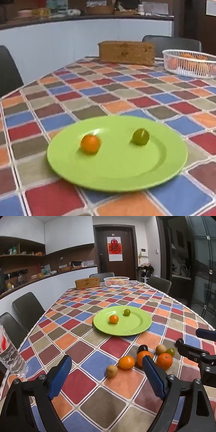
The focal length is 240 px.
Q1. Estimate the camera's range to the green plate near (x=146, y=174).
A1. about 12.1 in

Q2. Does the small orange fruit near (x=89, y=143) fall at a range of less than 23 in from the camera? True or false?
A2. true

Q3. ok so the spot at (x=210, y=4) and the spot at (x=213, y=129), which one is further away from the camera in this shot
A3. the spot at (x=210, y=4)

